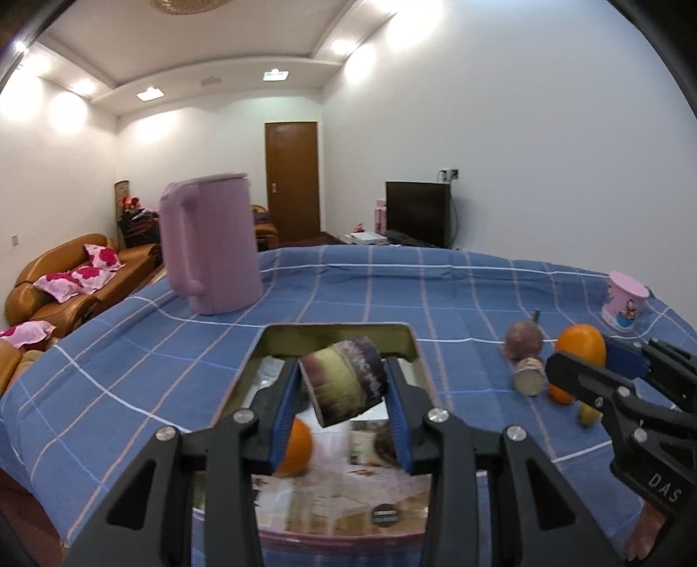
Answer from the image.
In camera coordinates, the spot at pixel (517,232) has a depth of 1169 mm.
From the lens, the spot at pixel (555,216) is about 913 mm away.
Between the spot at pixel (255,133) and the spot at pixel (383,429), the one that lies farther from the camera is the spot at pixel (255,133).
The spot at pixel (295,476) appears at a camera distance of 154 mm.
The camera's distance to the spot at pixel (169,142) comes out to 3030 mm.
